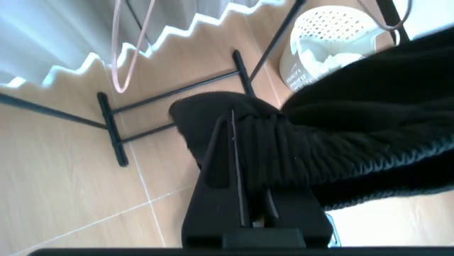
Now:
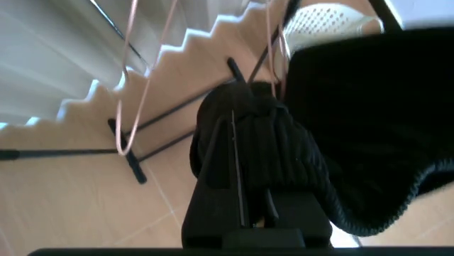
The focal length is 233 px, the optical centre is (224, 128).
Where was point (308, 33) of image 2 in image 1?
[320, 37]
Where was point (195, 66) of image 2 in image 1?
[198, 53]
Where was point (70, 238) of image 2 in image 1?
[33, 214]
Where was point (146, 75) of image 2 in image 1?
[146, 55]
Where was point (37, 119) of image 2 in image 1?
[21, 80]
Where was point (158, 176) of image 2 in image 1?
[141, 161]
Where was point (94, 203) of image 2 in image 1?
[67, 180]
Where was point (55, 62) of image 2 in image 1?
[48, 17]
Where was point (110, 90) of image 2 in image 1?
[106, 65]
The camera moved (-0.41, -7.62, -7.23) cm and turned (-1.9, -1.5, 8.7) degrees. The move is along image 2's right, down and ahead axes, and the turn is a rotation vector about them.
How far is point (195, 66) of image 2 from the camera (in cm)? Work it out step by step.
In image 1: (198, 53)
Lens distortion: small
Without the rotation = (198, 53) rotated by (1.9, 1.5, -8.7) degrees = (192, 49)
Shift in y = 49 - 66 = -17 px
Pixels from centre = 49 - 128 = -79 px
Depth = (focal length × move down - pixels from centre × move ahead) / shift = (233 × (-7.62) - (-79) × (-7.23)) / (-17) = (-1775.46 - 571.17) / (-17) = -2346.63 / (-17) = 138.0 cm
